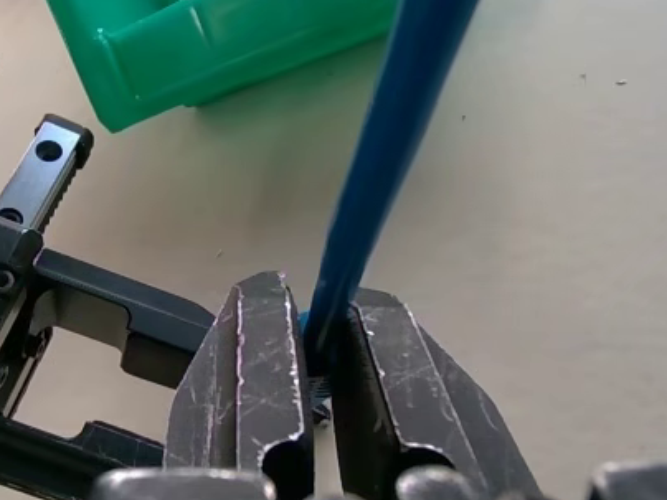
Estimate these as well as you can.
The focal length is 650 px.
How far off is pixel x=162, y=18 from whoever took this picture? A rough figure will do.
Somewhere near 8 in.
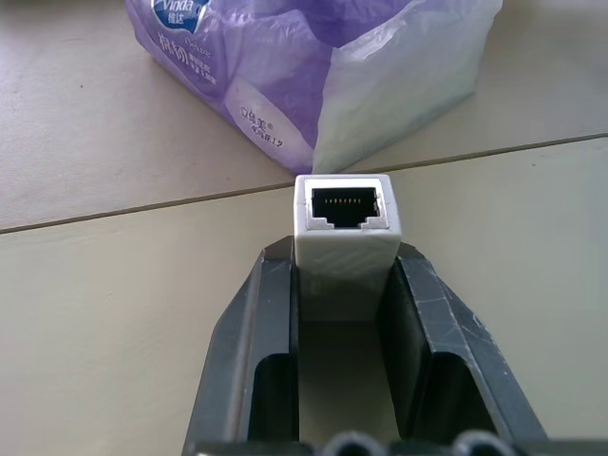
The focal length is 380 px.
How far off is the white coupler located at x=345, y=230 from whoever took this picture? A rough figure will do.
Somewhere near 3 in.
